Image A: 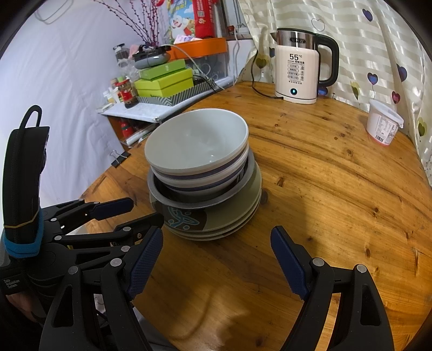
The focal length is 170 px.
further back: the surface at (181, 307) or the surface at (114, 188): the surface at (114, 188)
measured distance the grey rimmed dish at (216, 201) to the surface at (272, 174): 0.131 metres
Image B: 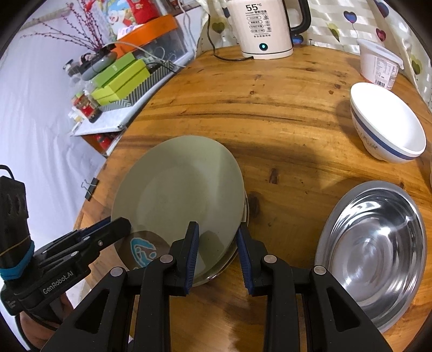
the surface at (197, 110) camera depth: 0.270 metres
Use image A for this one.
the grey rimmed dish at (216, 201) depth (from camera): 0.153 metres
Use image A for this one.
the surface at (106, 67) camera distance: 0.686 metres
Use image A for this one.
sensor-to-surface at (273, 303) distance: 0.131 metres
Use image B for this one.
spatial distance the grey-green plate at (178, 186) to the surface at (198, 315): 0.131 metres
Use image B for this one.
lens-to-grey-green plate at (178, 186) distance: 0.163 metres
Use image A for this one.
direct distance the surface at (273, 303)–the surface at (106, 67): 1.269 metres
